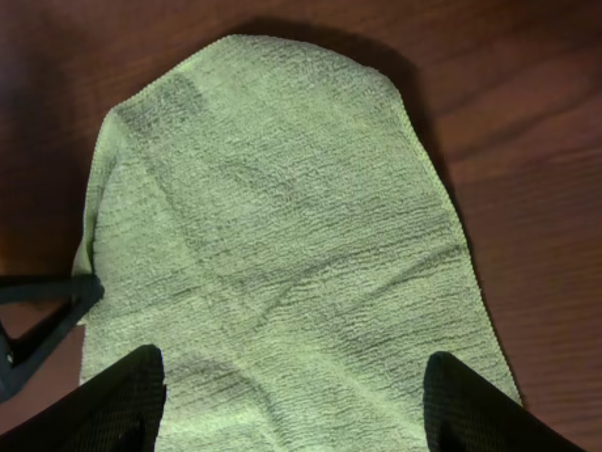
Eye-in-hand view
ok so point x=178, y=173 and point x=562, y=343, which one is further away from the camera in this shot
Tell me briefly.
Point x=178, y=173 is more distant.

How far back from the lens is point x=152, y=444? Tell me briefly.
The depth is 89 mm.

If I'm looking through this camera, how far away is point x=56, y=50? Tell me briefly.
Roughly 266 mm.

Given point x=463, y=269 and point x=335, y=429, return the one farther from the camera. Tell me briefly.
Point x=335, y=429 is deeper.

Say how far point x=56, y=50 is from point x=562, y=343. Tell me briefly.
Around 338 mm.

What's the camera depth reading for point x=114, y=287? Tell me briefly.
Its depth is about 275 mm.

